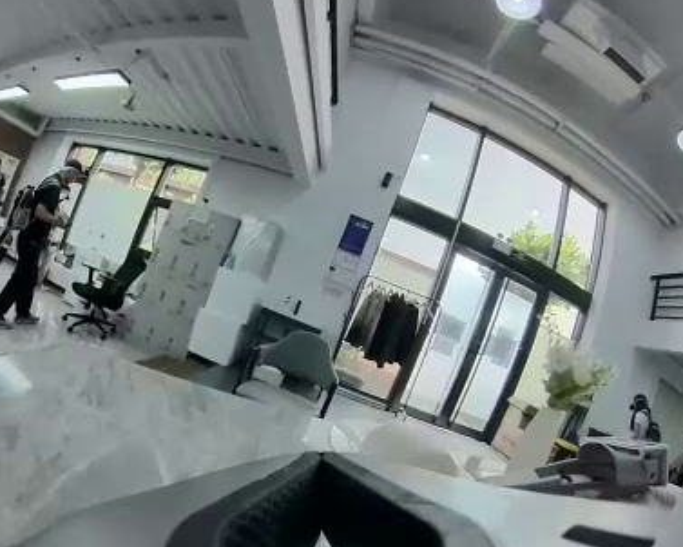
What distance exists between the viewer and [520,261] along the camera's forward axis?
3.612m

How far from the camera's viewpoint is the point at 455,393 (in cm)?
335.9

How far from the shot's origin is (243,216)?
9.770ft

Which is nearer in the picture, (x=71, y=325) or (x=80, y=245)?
(x=71, y=325)

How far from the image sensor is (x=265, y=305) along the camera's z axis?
3.115 metres

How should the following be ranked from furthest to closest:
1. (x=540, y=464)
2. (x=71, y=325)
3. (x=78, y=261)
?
(x=78, y=261) → (x=71, y=325) → (x=540, y=464)

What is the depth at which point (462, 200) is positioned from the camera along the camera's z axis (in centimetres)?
370.4

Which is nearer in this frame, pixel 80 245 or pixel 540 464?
pixel 540 464

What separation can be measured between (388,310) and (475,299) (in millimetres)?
1434

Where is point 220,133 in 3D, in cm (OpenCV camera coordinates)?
(-154.2, -189.8, 331.0)

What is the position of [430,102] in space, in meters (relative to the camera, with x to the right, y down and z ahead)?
(1.315, -2.549, 3.789)

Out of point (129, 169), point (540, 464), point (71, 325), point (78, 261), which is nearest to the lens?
point (540, 464)

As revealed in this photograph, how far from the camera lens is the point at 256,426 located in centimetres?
41.5

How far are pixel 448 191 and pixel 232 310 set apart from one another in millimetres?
3188

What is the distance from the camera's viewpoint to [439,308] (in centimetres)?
348.9

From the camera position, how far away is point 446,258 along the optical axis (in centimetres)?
357.8

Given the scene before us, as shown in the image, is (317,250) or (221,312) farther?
(317,250)

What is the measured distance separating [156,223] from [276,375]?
2.941m

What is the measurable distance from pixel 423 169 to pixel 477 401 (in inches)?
129.39

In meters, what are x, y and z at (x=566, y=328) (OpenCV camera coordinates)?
(3.471, 0.713, 3.570)

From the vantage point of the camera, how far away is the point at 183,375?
2205 millimetres

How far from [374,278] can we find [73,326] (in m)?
3.610

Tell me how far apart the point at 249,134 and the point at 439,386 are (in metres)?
4.042
